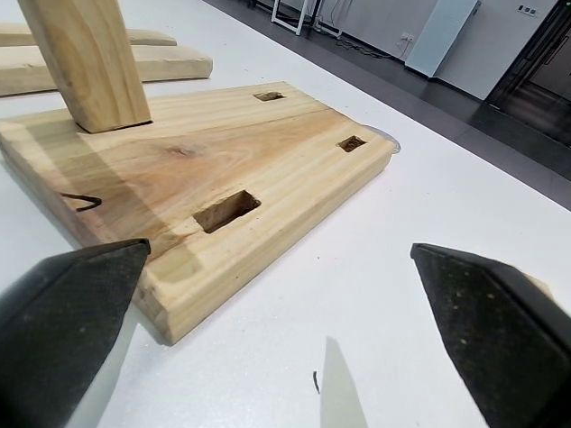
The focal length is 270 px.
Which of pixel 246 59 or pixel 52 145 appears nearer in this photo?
pixel 52 145

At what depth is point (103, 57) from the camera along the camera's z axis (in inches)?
5.57

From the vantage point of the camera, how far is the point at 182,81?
0.276 metres

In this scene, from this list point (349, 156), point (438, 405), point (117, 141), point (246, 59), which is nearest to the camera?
point (438, 405)

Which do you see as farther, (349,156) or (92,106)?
(349,156)

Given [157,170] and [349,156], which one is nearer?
[157,170]

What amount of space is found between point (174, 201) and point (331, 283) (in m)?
0.090

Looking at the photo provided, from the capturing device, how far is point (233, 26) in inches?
19.86

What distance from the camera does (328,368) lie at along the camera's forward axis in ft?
0.368

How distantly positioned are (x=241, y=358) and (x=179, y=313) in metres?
0.031

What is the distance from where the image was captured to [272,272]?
14.0 cm

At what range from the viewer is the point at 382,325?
0.443 feet

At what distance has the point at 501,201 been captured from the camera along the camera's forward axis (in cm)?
28.7

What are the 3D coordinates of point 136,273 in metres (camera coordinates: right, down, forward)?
(-0.047, 0.019, 0.084)

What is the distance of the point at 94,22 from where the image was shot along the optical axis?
0.132 meters

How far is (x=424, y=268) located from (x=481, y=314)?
0.081 ft

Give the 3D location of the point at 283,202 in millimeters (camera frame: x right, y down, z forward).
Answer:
(-1, -6, 151)

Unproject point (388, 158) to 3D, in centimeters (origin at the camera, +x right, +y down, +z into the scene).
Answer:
(9.2, -5.0, 24.8)

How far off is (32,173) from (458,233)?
273mm

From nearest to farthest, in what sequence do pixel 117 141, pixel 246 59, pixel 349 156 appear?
pixel 117 141 → pixel 349 156 → pixel 246 59

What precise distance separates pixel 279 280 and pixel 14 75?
8.75 inches

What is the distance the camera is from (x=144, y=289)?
0.327 feet
